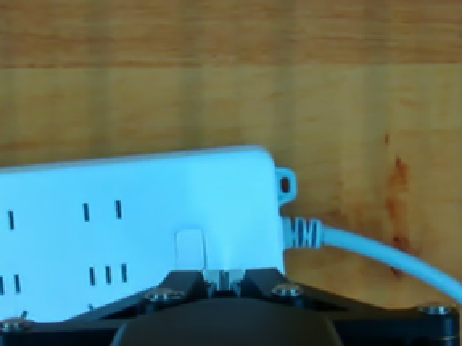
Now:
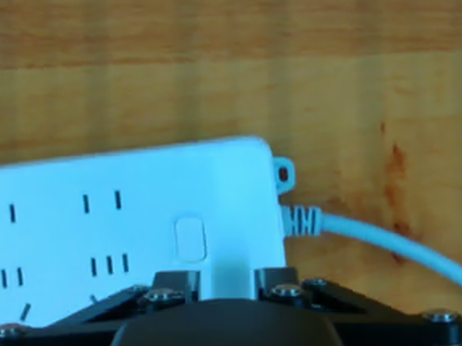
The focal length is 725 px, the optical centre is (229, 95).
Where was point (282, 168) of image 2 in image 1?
[284, 178]
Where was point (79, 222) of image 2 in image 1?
[79, 230]
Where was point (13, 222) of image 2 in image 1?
[12, 229]
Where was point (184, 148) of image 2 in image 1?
[187, 157]
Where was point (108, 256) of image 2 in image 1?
[107, 266]
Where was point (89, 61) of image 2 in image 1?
[91, 62]
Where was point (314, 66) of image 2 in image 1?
[320, 75]
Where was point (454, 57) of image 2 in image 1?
out of view
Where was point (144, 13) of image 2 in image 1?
[148, 15]
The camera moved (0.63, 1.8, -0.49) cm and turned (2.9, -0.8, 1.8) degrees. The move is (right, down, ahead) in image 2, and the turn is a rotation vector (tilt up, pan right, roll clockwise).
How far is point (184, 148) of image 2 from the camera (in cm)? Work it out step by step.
Same point in image 1: (187, 157)
Lens distortion: small
Corrected for the turn = (187, 157) rotated by (-2.9, 0.8, -1.8) degrees = (199, 195)
Parallax in y = 195 - 148 = 47 px
Pixels from centre = 195 - 95 = 100 px
Depth = (focal length * move down - pixels from centre * move ahead) / parallax = (725 * 1.8 - 100 * (-0.49)) / 47 = (1305 - (-49)) / 47 = 1354 / 47 = 28.8 cm
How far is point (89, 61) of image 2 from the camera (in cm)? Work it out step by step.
Same point in image 1: (91, 62)
Lens distortion: small
Corrected for the turn = (91, 62) rotated by (-2.9, 0.8, -1.8) degrees = (101, 103)
Parallax in y = 103 - 61 = 42 px
Pixels from centre = 103 - 95 = 8 px
Depth = (focal length * move down - pixels from centre * move ahead) / parallax = (725 * 1.8 - 8 * (-0.49)) / 42 = (1305 - (-3.92)) / 42 = 1308.92 / 42 = 31.2 cm
